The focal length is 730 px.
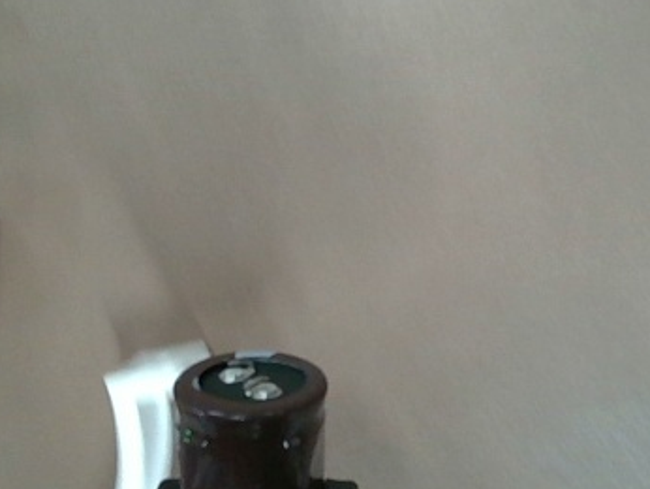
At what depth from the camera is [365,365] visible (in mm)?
231

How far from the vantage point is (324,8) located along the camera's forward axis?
215 mm

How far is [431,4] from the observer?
0.693ft

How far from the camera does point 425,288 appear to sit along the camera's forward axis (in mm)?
225

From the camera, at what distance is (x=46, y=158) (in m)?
0.234

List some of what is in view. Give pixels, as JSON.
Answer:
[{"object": "white open ring", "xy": [136, 435]}]

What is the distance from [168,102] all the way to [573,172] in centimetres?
12.3

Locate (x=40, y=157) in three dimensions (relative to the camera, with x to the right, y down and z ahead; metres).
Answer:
(-0.092, -0.028, 0.234)

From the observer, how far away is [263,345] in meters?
0.234

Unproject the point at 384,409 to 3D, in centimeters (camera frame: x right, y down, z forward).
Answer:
(1.9, 5.3, 23.3)

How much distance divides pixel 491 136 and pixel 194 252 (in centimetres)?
9.8

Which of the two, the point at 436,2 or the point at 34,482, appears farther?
the point at 34,482

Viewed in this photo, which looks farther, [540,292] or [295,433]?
[540,292]

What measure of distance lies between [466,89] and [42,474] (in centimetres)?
19.5

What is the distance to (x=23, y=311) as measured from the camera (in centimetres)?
24.4

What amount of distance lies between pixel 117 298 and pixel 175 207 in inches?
1.46

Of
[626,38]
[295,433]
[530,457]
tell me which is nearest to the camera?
[295,433]

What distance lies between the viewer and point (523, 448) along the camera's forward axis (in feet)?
0.750
